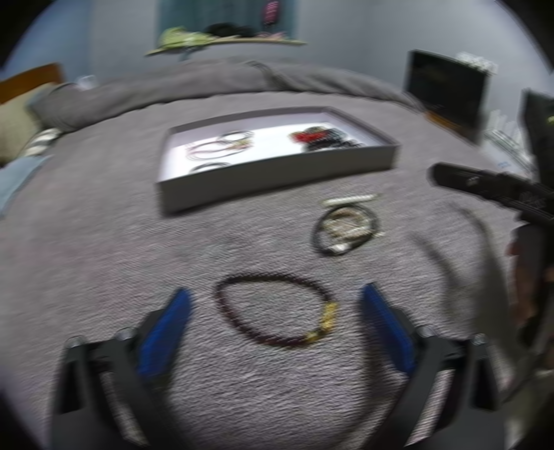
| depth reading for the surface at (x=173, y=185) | 16.7 centimeters |
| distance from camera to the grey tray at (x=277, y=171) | 19.8 centimeters |
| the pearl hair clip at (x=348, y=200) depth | 19.3 centimeters |
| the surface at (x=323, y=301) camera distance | 12.1 centimeters |
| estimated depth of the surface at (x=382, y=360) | 9.0 centimeters |
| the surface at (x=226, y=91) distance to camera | 60.8 centimeters |
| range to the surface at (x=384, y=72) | 143.6 centimeters |
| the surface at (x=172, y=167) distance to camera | 25.2 centimeters |
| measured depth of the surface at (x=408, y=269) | 13.4 centimeters |
